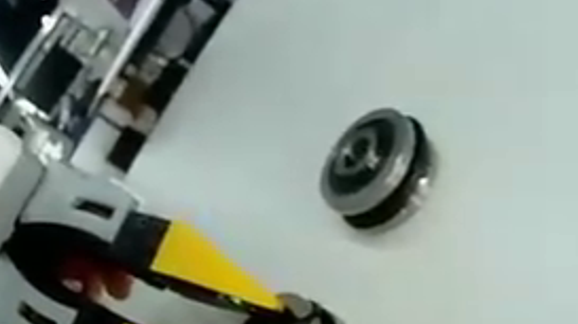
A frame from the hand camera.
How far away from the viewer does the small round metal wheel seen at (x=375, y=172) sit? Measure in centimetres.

It's about 14.1 centimetres away.

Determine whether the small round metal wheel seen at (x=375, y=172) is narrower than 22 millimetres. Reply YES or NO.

NO

